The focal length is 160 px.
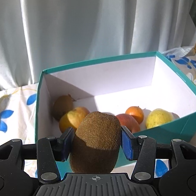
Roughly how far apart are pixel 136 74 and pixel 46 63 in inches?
10.41

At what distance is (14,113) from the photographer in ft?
1.278

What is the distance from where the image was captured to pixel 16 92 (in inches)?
17.99

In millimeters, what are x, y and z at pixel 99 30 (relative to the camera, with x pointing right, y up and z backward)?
(4, 207, -455)

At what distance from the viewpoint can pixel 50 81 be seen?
35.7 cm

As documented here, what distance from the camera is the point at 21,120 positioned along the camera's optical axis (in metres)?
0.370

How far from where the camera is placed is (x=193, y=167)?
0.062m

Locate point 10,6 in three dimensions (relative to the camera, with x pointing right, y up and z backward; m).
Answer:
(-0.221, 0.230, -0.310)

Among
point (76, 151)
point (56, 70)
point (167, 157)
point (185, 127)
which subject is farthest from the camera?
point (56, 70)

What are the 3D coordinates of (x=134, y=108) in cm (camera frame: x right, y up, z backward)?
(7.7, -2.2, -32.7)

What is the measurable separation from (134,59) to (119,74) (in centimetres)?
5.2

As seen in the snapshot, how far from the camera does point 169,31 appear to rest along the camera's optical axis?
19.80 inches

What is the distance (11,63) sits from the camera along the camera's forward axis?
0.410m

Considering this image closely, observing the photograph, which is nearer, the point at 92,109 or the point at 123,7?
the point at 92,109

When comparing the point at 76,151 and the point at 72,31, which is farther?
the point at 72,31

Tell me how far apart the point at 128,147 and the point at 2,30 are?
0.415m

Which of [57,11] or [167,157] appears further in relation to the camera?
[57,11]

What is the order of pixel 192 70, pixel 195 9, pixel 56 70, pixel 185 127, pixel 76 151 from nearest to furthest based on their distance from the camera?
pixel 76 151 → pixel 185 127 → pixel 56 70 → pixel 195 9 → pixel 192 70

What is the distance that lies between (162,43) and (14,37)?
1.633 feet

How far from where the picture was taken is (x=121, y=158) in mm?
245

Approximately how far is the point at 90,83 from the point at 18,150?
31.8cm

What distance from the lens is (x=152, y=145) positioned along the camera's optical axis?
0.086 metres

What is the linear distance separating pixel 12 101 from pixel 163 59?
43.0cm
